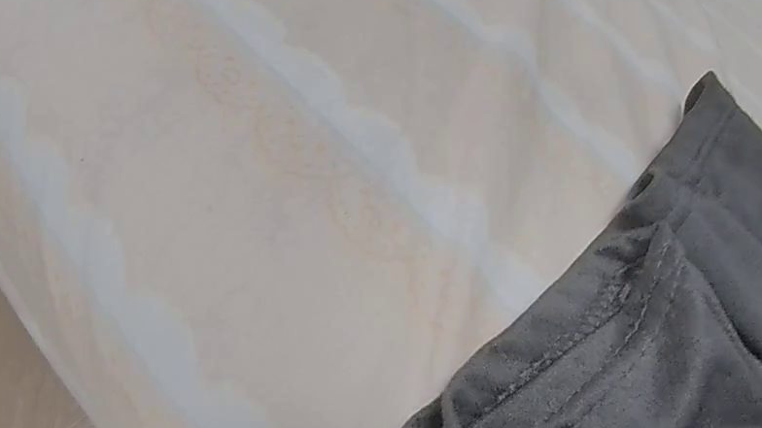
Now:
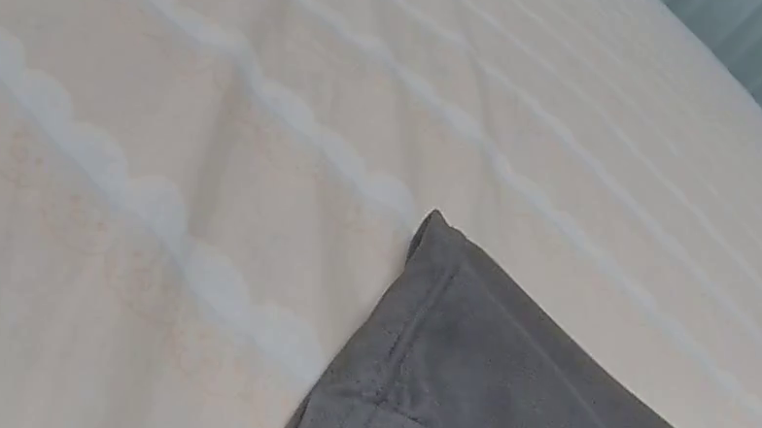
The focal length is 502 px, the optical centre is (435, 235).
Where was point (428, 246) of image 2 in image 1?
[709, 92]
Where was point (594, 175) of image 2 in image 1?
out of view
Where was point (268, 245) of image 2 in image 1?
[588, 86]
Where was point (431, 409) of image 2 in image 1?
[729, 202]
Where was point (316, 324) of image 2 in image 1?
[630, 143]
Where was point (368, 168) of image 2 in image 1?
[641, 55]
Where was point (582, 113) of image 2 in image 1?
out of view
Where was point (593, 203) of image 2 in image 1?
out of view
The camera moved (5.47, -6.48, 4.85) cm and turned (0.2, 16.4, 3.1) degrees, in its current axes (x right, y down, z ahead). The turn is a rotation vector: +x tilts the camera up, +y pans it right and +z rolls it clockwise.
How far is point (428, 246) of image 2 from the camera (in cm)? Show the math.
Same point in image 1: (709, 92)
Lens distortion: too large to triangulate
Depth by eye ≈ 16.8 cm
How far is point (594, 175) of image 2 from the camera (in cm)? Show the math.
Same point in image 1: out of view, so can't triangulate
Depth by eye ≈ 31.2 cm
